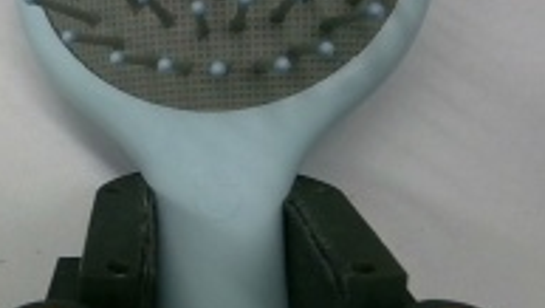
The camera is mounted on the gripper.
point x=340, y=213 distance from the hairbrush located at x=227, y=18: 3.2 centimetres
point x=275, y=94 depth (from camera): 9.3 centimetres
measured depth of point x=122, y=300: 7.0 centimetres
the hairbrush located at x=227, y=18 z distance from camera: 9.1 centimetres
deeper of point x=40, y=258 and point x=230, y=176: point x=40, y=258
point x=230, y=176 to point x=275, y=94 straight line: 1.4 centimetres
